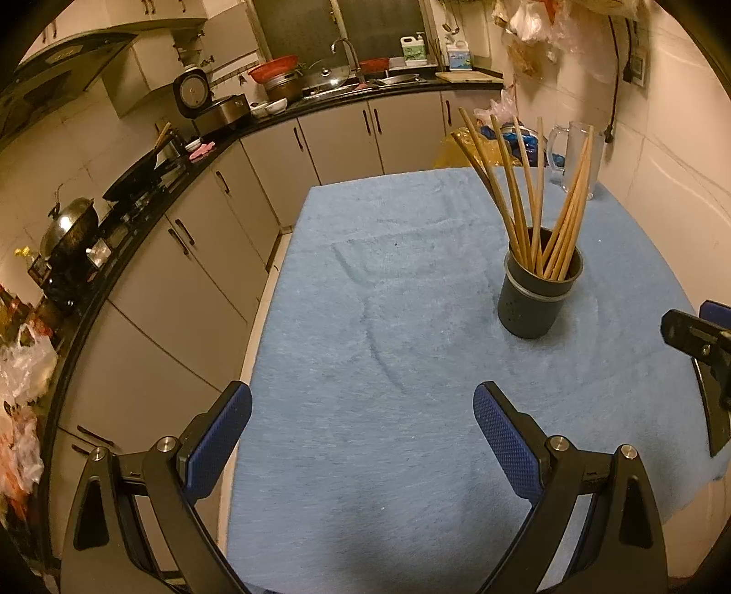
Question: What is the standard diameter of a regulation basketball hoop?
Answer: 18 inches (about 46 cm)

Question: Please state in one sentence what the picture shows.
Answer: The picture shows a kitchen in which a dark cup holding long wooden sticks stands on a blue-covered table, with gripper fingers visible in the foreground.

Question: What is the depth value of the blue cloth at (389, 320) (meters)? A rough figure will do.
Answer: 0.34

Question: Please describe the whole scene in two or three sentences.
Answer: A table with a blue covering occupies the centre of a kitchen, and a dark cup filled with wooden sticks stands on its right side near a clear mug. Light-coloured cabinets with a dark countertop run along the left and the back, holding cookware and a sink with a tap. Dark gripper fingers with blue pads extend into the view from the lower edge, and part of another is visible at the right.

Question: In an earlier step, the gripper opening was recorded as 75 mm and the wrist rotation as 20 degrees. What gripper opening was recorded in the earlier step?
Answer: 75 mm

